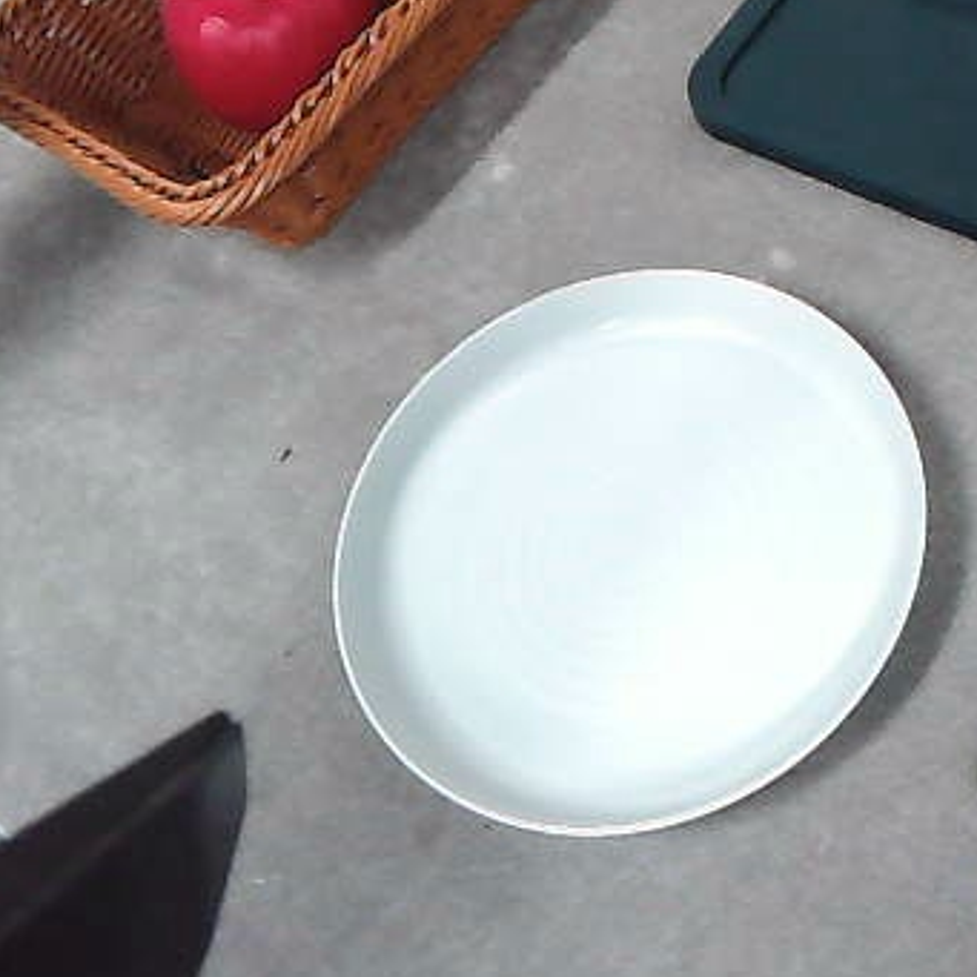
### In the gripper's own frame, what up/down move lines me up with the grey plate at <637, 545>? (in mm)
The gripper should go 102 millimetres down.

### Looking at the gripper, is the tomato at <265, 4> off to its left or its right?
Should be left.

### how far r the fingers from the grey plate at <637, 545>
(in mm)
I'd put it at 275 millimetres.

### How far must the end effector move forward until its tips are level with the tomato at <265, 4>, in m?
Approx. 0.398 metres.

